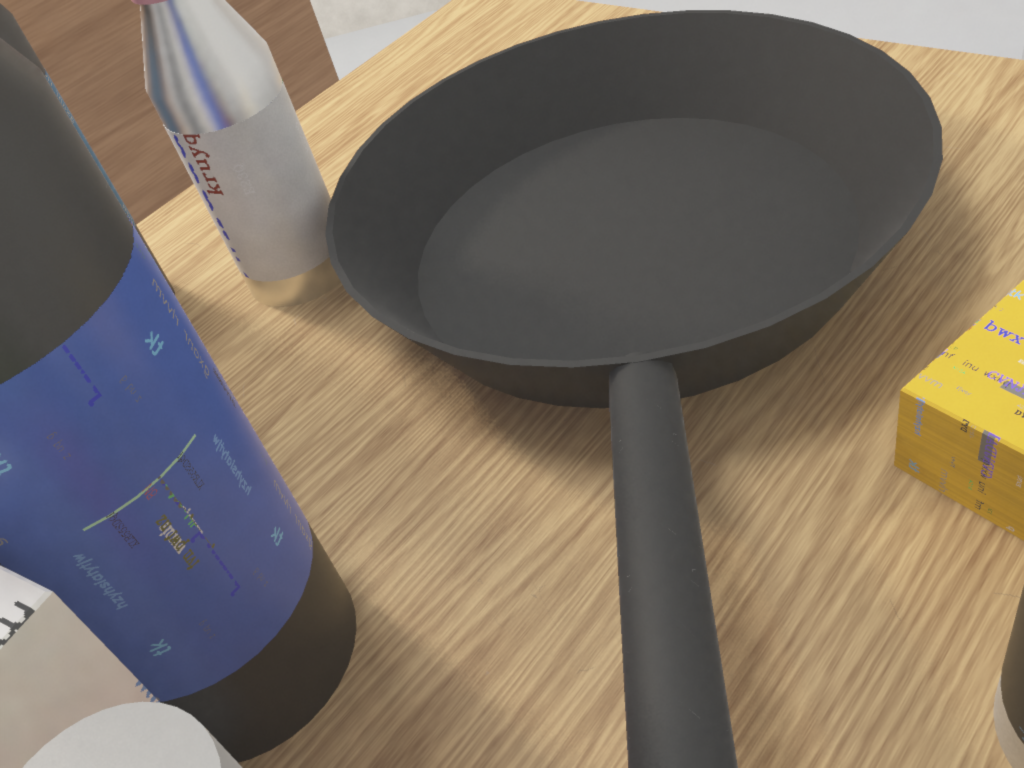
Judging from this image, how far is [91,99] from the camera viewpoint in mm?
687

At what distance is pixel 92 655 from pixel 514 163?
1.091 ft

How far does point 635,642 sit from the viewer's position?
0.218 metres

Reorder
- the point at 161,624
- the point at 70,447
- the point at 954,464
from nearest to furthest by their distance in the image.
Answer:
the point at 70,447 → the point at 161,624 → the point at 954,464

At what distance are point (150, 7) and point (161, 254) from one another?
162 millimetres

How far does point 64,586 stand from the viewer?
22.3 centimetres

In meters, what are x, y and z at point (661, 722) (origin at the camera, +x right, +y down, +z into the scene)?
(0.030, 0.068, 0.197)

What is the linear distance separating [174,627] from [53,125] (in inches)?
4.82

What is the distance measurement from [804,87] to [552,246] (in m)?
0.133

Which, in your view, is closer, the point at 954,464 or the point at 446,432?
the point at 954,464

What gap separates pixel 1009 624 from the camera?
267 mm

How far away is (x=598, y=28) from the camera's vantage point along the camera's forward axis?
47.4cm

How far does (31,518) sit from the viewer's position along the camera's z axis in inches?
8.15

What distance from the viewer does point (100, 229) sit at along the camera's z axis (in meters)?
0.199

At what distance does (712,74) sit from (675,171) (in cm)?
5.7

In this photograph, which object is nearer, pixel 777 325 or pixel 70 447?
pixel 70 447

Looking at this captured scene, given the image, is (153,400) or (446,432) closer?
(153,400)

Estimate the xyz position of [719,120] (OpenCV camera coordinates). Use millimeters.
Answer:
(99, -125, 466)

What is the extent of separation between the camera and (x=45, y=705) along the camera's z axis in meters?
0.195

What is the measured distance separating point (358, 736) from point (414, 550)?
0.065 meters

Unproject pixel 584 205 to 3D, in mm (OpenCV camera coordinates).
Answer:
(33, -80, 441)

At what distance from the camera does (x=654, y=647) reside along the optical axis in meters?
0.213

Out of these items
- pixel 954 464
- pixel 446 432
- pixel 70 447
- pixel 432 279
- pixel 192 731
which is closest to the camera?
pixel 192 731
